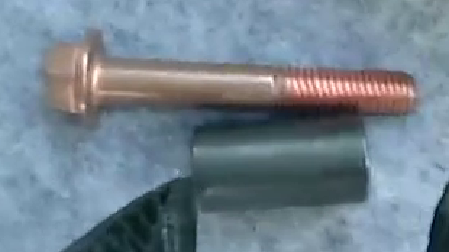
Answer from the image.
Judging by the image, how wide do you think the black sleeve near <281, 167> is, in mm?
18 mm

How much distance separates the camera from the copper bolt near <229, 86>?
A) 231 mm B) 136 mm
B

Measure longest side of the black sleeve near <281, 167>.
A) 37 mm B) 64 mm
A

